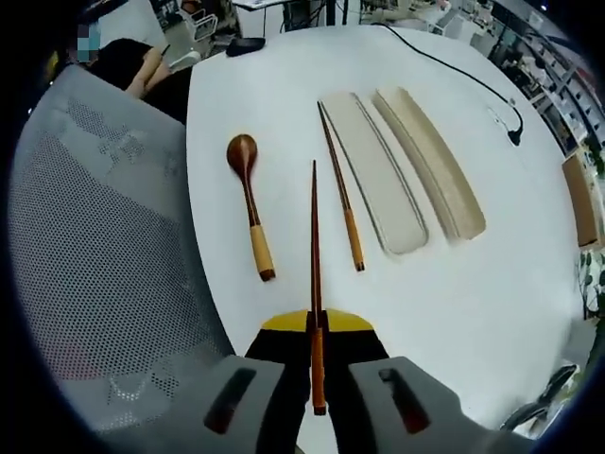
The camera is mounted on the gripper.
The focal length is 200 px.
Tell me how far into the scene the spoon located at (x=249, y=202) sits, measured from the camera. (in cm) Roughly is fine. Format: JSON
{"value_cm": 20}
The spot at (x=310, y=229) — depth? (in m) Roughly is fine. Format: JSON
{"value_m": 0.20}
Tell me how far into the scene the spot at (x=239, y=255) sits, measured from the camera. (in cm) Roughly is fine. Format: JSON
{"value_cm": 19}
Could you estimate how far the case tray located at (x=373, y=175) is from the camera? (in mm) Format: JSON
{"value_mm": 214}
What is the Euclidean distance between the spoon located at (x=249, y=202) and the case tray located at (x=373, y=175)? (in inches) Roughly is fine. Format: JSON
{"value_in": 6}
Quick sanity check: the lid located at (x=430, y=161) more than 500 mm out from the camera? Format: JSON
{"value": false}
